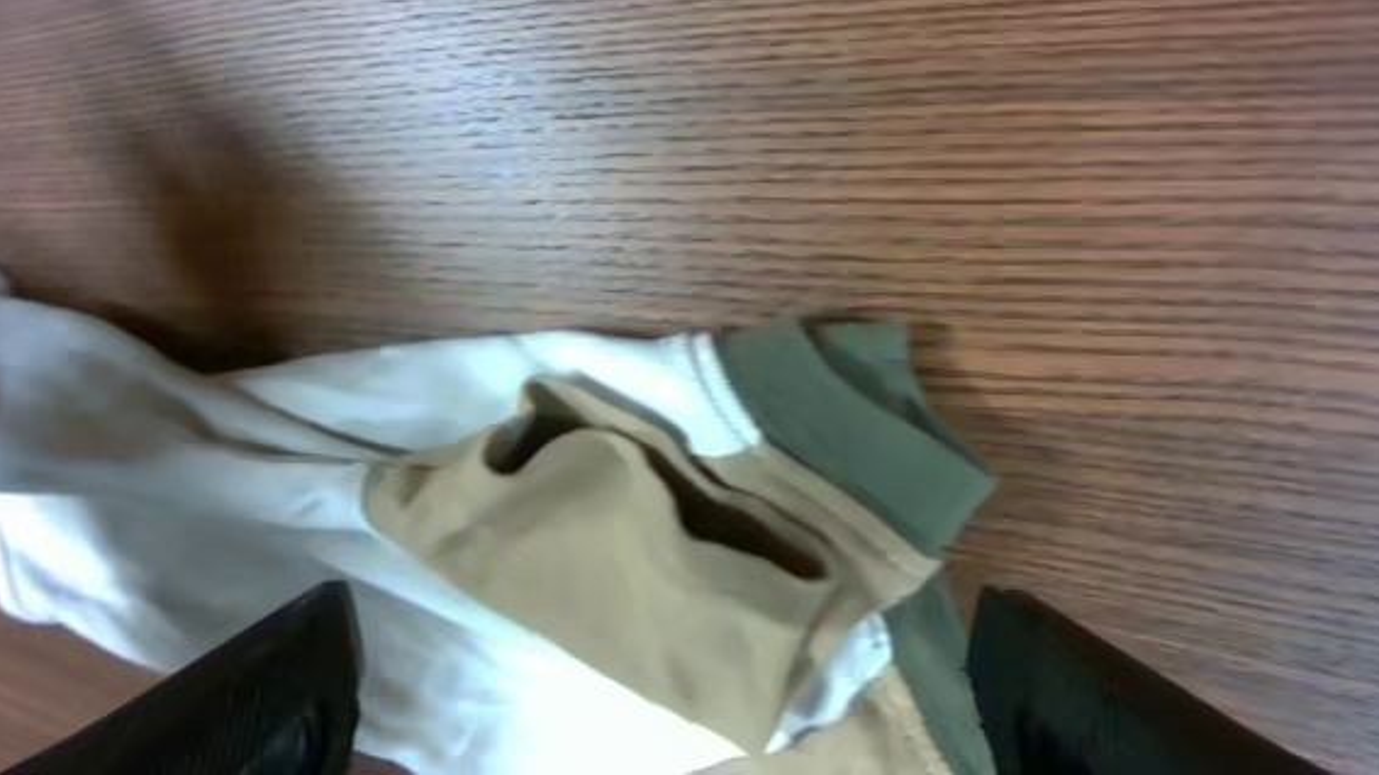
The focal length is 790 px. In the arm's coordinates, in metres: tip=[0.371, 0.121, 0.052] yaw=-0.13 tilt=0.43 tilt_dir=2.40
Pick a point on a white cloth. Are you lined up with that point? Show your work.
White cloth: pixel (147, 495)
Where the gripper would land: (768, 505)
Offset right in the image ≈ -0.156 m
Offset up in the image ≈ -0.023 m
Image right, in the arm's axes = (cos(yaw), sin(yaw)) = (cos(-0.13), sin(-0.13)) = (0.992, -0.130)
Image up, in the arm's axes = (-sin(yaw), cos(yaw)) = (0.130, 0.992)
Move = offset right × image right + offset up × image up = -0.156 × (0.992, -0.130) + (-0.023) × (0.130, 0.992) = (-0.158, -0.003) m
Goal = tip + move = (0.371, 0.121) + (-0.158, -0.003) = (0.213, 0.118) m
Length of the move = √((-0.158)² + (-0.003)²) = 0.158 m
Lined up (within 0.02 m)? 0.158 ≥ 0.02, so no
